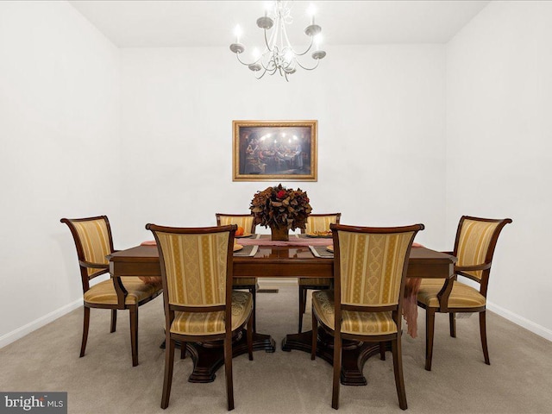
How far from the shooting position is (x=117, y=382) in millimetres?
1785

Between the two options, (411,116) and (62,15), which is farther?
(411,116)

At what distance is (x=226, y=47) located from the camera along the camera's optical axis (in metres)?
3.96

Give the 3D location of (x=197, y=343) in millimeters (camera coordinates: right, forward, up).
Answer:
(-576, 2074, -998)

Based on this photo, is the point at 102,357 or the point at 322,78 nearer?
the point at 102,357

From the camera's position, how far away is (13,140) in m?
2.43

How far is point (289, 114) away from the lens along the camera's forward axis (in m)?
3.95

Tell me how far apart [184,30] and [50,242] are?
114 inches

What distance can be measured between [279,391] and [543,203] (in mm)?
2731

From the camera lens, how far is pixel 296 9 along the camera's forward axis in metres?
3.14

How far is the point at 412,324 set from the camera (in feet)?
6.35

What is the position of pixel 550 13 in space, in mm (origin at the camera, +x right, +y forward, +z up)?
(2373, 2453, 1673)

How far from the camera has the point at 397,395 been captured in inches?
65.6

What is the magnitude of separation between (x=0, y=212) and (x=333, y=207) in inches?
137

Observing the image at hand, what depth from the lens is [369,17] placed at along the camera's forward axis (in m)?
3.32

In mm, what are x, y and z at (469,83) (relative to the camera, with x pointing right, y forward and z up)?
(2357, 3457, 1507)

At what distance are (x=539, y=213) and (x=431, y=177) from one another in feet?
4.80

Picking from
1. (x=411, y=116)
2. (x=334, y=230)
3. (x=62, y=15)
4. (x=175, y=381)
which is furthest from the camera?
(x=411, y=116)

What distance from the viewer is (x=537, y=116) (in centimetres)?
259

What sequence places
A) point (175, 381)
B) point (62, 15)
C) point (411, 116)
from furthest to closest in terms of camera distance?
point (411, 116) → point (62, 15) → point (175, 381)

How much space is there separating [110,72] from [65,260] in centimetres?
251

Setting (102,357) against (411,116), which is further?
(411,116)

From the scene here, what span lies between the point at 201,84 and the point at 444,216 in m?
3.86
